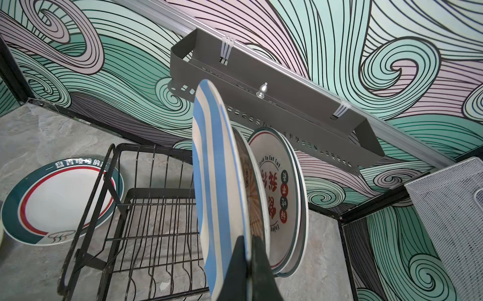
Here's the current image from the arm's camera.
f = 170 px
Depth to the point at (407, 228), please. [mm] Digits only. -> 520
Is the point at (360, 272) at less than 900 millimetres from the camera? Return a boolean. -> True
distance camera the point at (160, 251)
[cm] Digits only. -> 41.3
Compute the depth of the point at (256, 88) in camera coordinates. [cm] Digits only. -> 36.7
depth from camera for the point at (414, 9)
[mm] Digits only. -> 276
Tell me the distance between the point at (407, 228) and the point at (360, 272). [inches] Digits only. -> 8.5
